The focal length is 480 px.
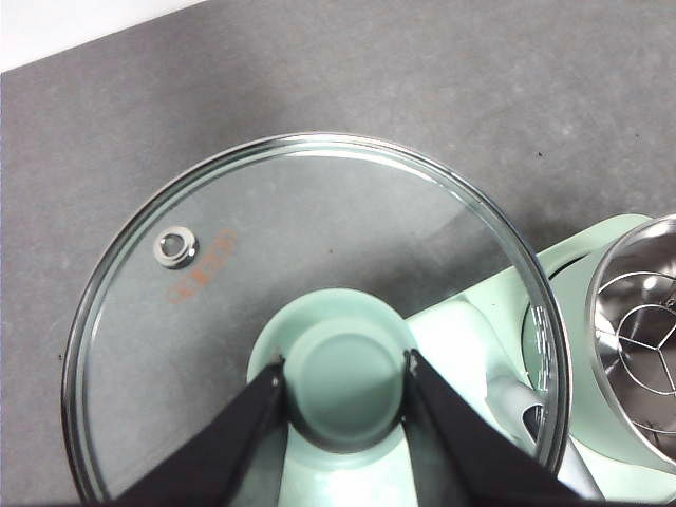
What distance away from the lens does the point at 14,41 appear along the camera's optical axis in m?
0.427

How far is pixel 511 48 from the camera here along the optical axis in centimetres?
49.2

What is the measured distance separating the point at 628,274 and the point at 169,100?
412 millimetres

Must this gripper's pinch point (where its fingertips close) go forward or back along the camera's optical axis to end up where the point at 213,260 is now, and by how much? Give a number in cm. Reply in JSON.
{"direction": "forward", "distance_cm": 5.2}

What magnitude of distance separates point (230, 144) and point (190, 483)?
41.1 cm

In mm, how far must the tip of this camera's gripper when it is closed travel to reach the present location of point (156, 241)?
79

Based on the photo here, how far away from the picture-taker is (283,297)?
0.409 meters

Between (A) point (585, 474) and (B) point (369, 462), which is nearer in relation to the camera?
(B) point (369, 462)

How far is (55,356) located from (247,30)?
0.350 m

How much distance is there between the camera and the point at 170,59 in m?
0.469

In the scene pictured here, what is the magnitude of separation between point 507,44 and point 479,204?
15.64 inches

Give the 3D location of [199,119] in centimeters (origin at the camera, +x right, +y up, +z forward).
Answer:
(-13.8, 12.7, 45.3)

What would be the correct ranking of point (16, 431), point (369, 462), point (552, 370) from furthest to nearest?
1. point (16, 431)
2. point (552, 370)
3. point (369, 462)

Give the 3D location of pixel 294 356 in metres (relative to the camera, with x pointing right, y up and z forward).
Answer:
(-0.012, -0.023, 0.108)

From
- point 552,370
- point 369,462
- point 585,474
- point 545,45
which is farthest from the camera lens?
point 545,45

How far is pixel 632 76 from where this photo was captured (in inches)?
19.30

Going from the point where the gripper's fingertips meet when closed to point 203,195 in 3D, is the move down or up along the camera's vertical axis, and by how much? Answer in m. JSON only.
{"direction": "up", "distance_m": 0.050}

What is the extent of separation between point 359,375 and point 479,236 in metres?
0.347

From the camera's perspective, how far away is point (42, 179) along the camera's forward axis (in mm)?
428

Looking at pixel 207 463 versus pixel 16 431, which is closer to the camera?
pixel 207 463

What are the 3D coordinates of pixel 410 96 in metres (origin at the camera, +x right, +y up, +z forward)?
(0.063, 0.155, 0.472)

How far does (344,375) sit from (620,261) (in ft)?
0.924

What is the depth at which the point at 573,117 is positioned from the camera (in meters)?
0.473

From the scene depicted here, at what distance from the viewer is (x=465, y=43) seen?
49.2 cm

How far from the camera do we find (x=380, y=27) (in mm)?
496

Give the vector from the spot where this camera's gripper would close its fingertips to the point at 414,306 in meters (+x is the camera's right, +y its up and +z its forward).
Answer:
(0.058, -0.016, 0.291)
